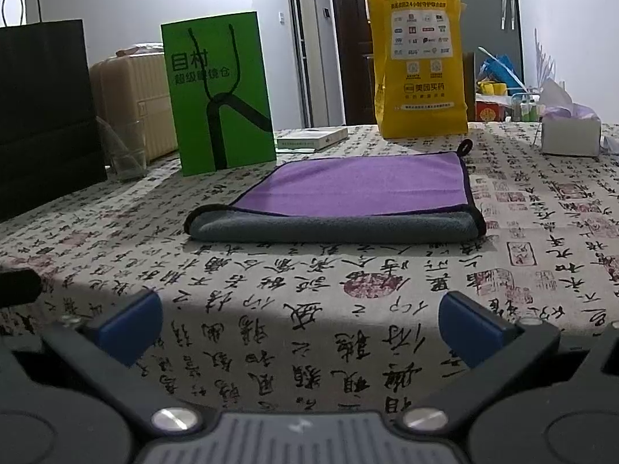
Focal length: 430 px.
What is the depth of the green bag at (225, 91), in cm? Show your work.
Actual span ≈ 16.7 cm
Edges: (171, 100), (266, 86)
Span in the image = √((266 − 171)² + (100 − 86)²) = 96 px
Depth = focal length × actual span / span in the image = 430 × 16.7 / 96 = 74.8 cm
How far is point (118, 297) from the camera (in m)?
0.34
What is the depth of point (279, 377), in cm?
30.2
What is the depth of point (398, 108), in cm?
81.4
